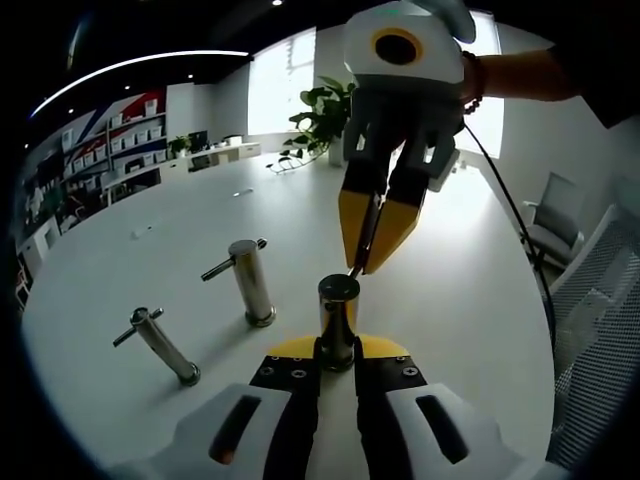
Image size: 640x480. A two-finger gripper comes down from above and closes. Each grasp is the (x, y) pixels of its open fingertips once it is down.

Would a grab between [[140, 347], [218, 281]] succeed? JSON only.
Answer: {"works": false, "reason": "misses"}

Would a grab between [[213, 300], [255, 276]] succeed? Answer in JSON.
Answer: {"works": false, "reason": "finger_hits_object"}

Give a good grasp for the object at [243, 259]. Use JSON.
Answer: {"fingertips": [[197, 329], [271, 262]]}

